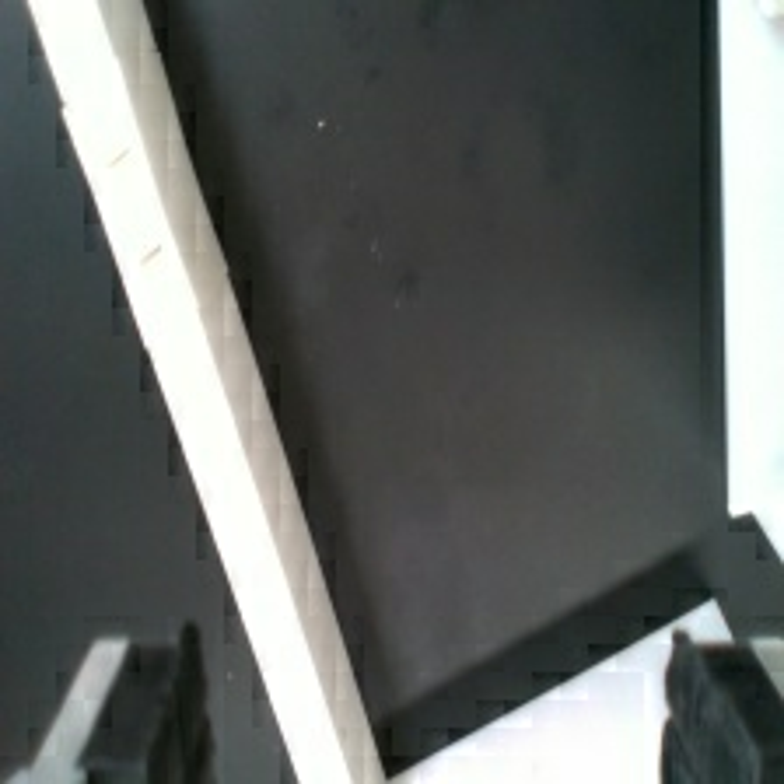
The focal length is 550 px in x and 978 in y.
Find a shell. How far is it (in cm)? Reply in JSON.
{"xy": [211, 386], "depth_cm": 19.5}
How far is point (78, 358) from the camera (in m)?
0.228
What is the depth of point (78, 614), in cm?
25.3
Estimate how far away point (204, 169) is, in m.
0.211
